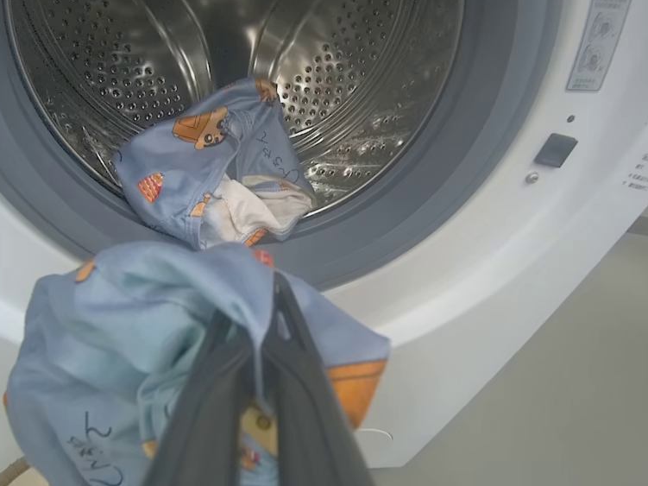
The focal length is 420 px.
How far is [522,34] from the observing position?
23.5cm

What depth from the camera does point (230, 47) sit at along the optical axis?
1.619 feet

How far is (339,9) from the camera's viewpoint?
49.2 cm

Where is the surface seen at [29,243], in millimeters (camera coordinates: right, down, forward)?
(-181, 2, 241)

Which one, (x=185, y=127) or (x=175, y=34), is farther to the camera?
(x=175, y=34)

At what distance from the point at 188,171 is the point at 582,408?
2.584 feet

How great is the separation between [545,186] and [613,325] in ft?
2.880

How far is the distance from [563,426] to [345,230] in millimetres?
613

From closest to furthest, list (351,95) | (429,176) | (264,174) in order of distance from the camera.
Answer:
1. (429,176)
2. (264,174)
3. (351,95)

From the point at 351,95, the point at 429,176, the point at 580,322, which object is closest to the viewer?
the point at 429,176

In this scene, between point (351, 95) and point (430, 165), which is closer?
point (430, 165)

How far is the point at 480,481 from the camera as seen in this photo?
613 millimetres

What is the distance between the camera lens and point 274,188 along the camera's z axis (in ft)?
1.288

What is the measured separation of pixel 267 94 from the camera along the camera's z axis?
1.191 ft

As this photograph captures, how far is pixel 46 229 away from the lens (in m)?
0.238

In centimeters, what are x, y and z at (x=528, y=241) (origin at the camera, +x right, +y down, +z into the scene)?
(15.5, -0.2, 34.4)

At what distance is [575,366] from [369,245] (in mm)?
732

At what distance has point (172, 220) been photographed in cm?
30.7

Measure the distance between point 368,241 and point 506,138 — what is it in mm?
116

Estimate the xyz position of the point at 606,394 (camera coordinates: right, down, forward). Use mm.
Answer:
(504, 269, 833)

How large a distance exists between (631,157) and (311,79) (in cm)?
36.1

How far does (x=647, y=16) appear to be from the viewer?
0.242m
